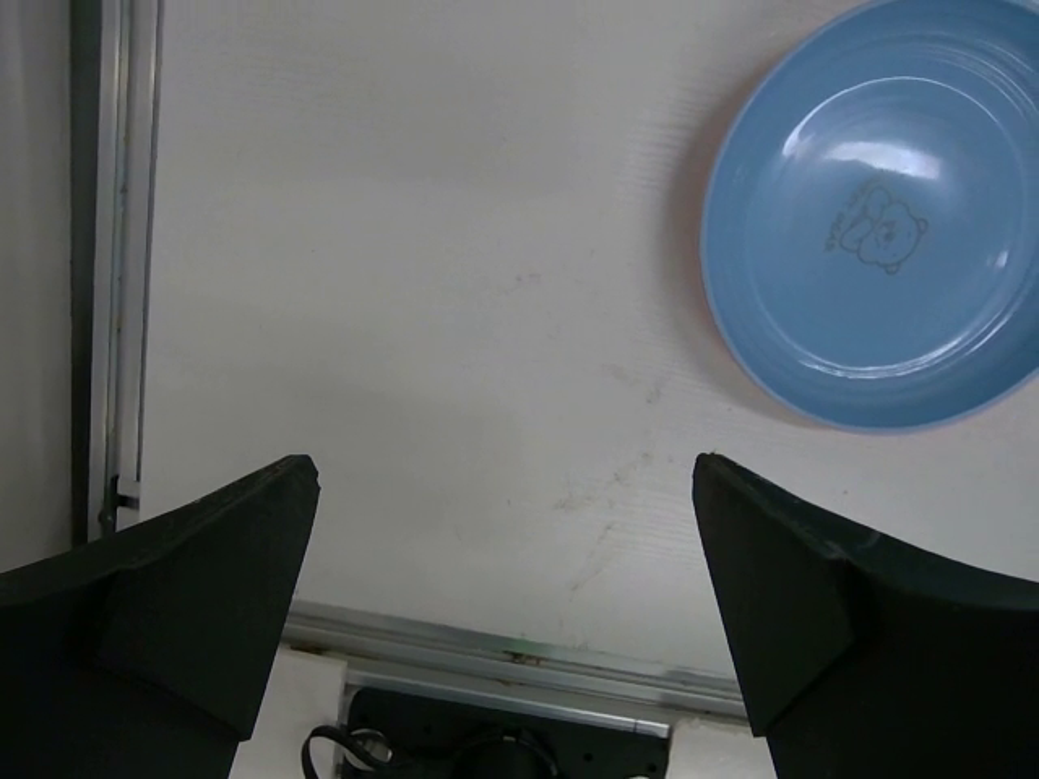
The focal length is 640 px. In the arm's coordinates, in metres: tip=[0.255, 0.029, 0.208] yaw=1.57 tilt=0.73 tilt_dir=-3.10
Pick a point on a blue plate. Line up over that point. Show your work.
Blue plate: pixel (870, 236)
Spot straight below the gripper: (528, 368)
Error right in the image ~ 0.172 m
Error up in the image ~ 0.066 m
Image right, in the arm's axes = (cos(yaw), sin(yaw)) = (cos(1.57), sin(1.57)) = (0.001, 1.000)
Image up, in the arm's axes = (-sin(yaw), cos(yaw)) = (-1.000, 0.001)
Move = error right * image right + error up * image up = 0.172 * (0.001, 1.000) + 0.066 * (-1.000, 0.001) = (-0.066, 0.172) m
Target = tip + move = (0.255, 0.029) + (-0.066, 0.172) = (0.189, 0.201) m
Distance to move = sqrt((-0.066)**2 + 0.172**2) = 0.184 m
Lined up already (within 0.02 m)? 0.184 >= 0.02, so no
